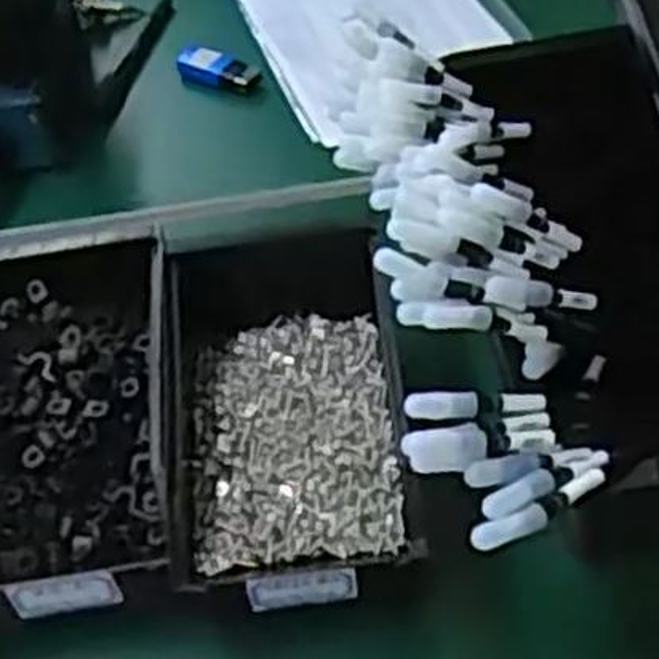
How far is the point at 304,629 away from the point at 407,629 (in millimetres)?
44

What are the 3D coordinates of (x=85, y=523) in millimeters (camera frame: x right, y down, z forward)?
(-106, 84, 529)

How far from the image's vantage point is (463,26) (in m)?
0.796

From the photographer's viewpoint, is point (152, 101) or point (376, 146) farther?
point (152, 101)

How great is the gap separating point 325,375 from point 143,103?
0.997 feet

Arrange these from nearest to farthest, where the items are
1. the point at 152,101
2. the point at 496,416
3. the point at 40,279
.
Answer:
the point at 496,416, the point at 40,279, the point at 152,101

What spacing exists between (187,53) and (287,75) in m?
0.069

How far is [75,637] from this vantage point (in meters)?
0.523

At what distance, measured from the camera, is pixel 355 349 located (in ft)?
1.876

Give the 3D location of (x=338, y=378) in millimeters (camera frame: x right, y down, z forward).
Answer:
(4, 22, 556)

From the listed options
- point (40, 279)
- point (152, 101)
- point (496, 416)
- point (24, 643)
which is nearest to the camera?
point (496, 416)

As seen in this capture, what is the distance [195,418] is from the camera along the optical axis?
1.807ft

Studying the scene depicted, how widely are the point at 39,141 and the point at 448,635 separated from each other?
395 millimetres

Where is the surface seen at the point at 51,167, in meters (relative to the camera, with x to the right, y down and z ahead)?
(-0.170, -0.100, 0.738)

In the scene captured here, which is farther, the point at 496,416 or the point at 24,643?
the point at 24,643

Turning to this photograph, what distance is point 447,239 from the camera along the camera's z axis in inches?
18.27

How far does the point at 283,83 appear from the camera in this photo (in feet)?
2.554

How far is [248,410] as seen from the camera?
550mm

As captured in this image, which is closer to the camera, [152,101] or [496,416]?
[496,416]

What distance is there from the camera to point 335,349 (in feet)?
1.878

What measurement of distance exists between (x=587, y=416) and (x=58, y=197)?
1.218ft

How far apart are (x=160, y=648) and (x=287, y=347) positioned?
14.8 cm

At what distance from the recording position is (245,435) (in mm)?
541
